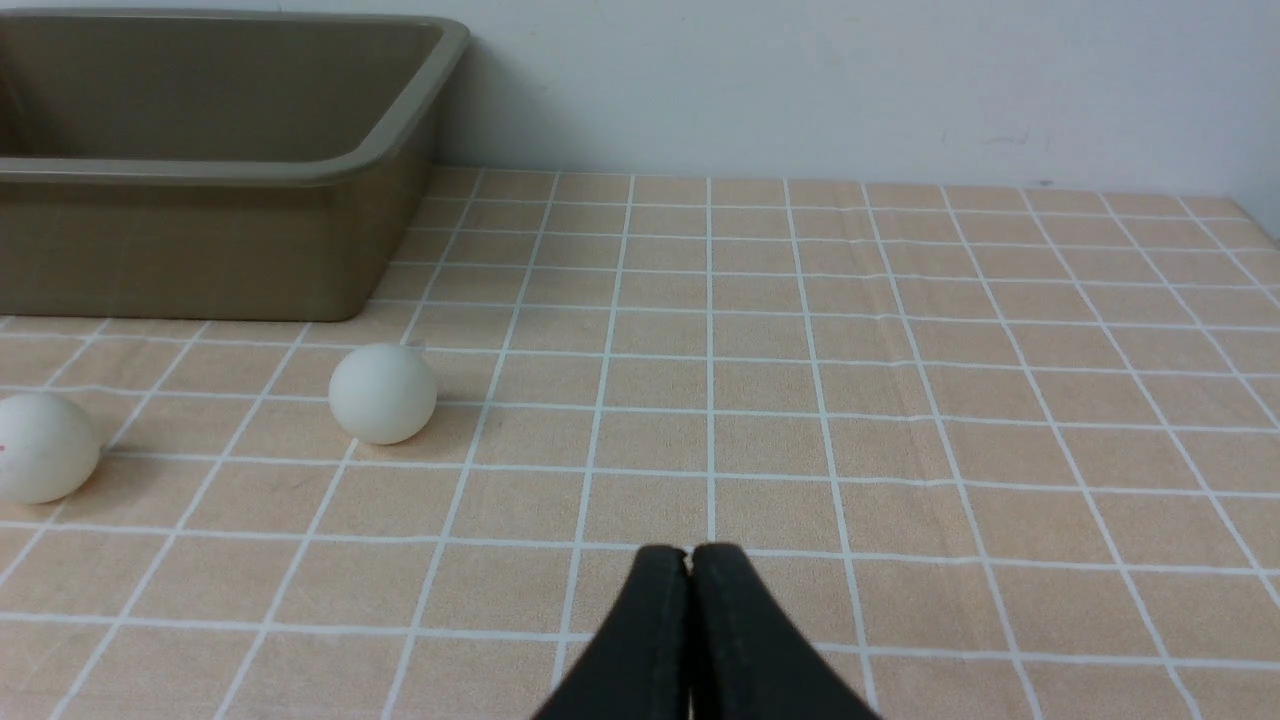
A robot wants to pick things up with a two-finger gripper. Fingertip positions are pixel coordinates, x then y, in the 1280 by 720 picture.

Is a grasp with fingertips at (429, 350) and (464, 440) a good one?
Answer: No

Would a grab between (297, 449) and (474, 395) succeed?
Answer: Yes

